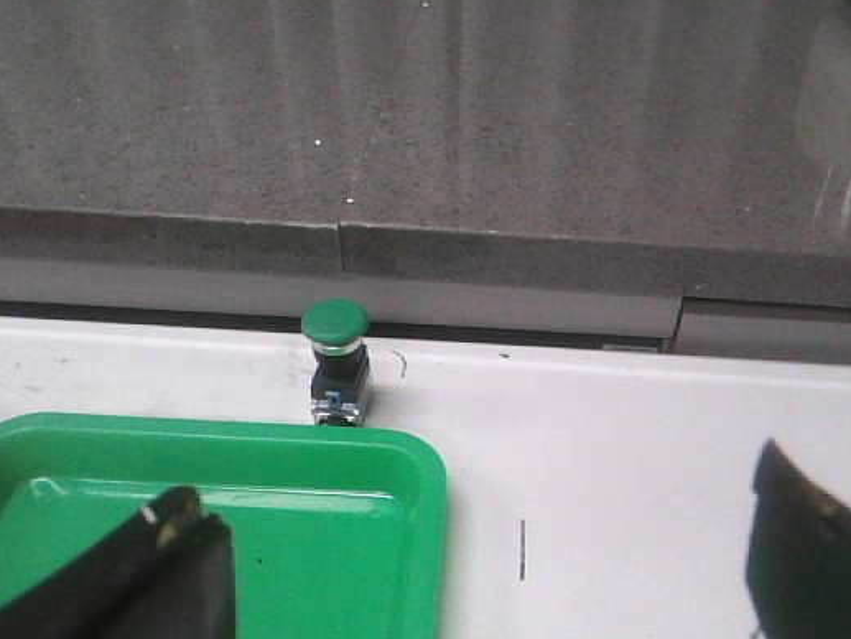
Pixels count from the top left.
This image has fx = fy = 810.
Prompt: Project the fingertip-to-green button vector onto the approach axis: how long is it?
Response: 336mm.

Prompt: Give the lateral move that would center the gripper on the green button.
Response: Left 81mm.

